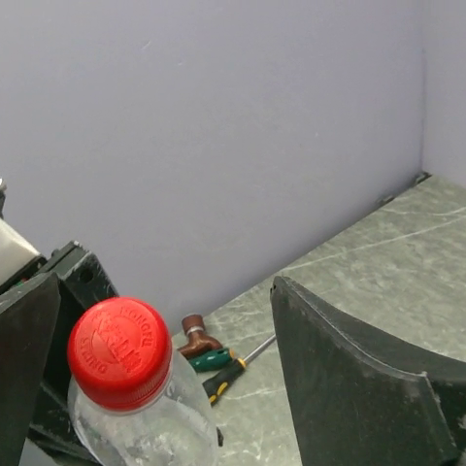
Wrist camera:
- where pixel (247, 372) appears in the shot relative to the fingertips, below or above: below
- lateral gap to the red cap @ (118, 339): 1.2 cm left
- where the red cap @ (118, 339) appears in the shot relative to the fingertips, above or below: below
